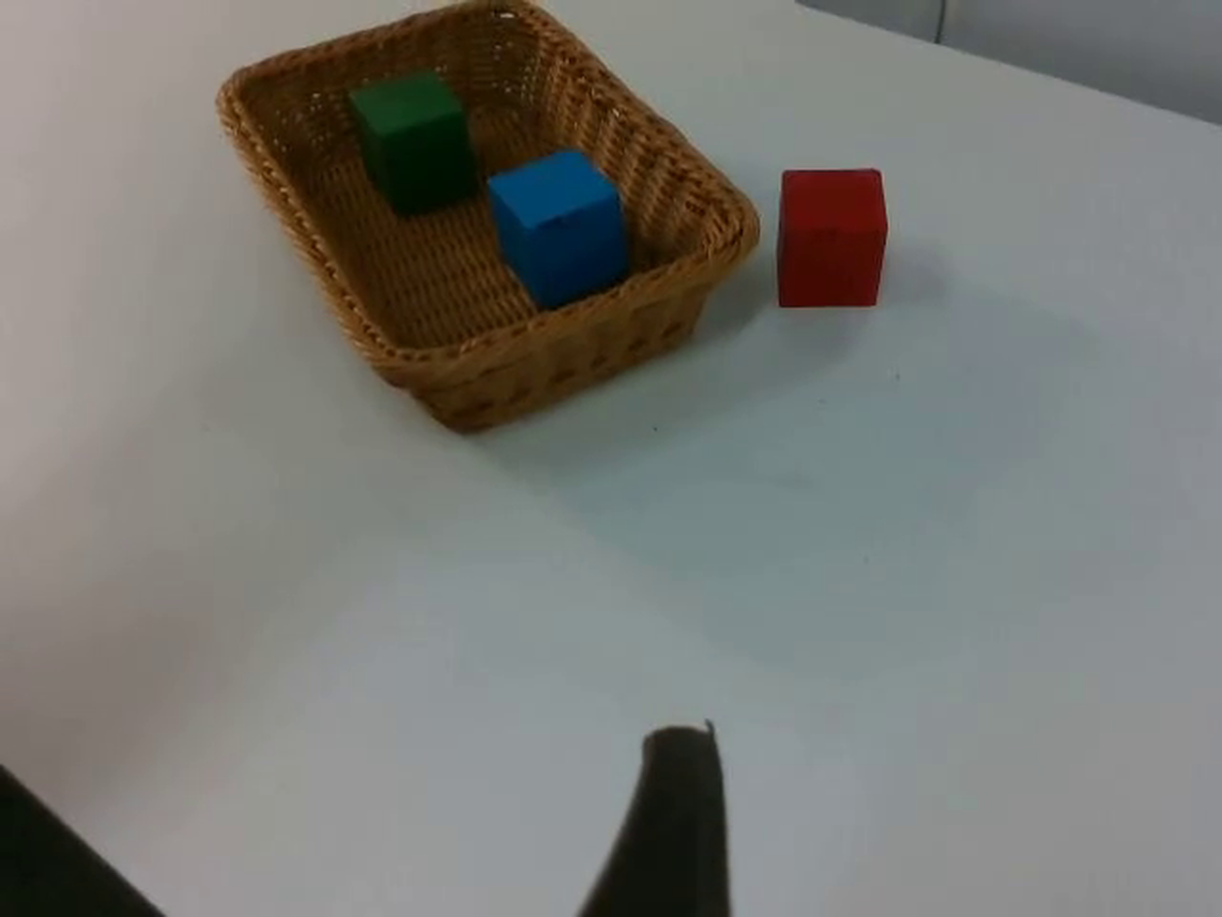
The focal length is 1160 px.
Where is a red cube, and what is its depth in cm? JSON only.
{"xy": [835, 234], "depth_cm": 55.6}
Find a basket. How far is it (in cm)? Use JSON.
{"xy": [556, 365], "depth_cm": 52.7}
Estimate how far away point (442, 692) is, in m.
0.45
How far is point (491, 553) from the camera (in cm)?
49.7
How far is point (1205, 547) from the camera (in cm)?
47.9
